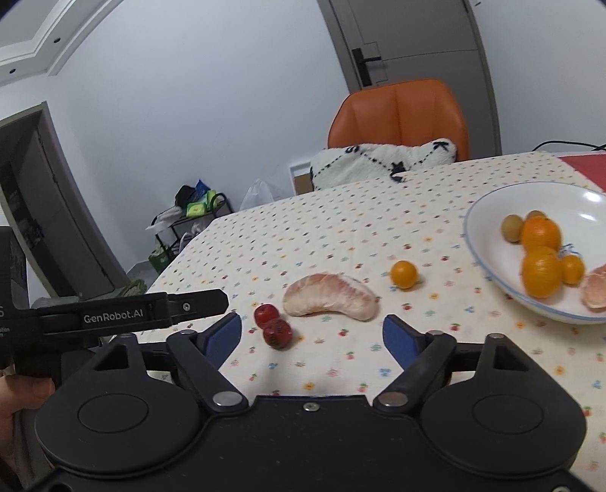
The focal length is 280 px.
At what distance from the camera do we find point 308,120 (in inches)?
63.20

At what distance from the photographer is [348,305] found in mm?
234

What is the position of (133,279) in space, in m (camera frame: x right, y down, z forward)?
(-1.789, 0.294, 2.428)

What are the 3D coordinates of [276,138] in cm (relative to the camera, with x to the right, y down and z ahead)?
(-22.0, -70.8, 169.2)

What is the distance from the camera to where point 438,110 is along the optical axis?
28.69 inches

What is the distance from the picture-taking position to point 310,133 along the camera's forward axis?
1648 millimetres

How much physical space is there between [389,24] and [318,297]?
66.11 inches

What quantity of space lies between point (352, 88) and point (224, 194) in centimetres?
114.1

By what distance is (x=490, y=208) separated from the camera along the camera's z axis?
0.25m

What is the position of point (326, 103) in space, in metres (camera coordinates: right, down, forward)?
(0.091, -0.876, 1.530)

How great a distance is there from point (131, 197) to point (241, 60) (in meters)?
1.50

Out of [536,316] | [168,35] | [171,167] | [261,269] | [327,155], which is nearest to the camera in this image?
[536,316]

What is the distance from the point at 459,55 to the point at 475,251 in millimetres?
1694

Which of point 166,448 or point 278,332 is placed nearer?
point 166,448

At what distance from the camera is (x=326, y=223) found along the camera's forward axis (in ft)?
1.34

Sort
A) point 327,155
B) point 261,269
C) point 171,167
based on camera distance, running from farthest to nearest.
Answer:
1. point 171,167
2. point 327,155
3. point 261,269

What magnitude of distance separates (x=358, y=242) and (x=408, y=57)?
1.53 metres

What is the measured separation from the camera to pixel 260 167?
1813mm

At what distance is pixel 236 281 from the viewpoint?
0.35m

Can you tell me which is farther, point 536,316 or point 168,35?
point 168,35

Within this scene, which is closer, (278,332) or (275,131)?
(278,332)

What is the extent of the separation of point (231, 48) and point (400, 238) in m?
1.76

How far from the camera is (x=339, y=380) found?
0.19 meters
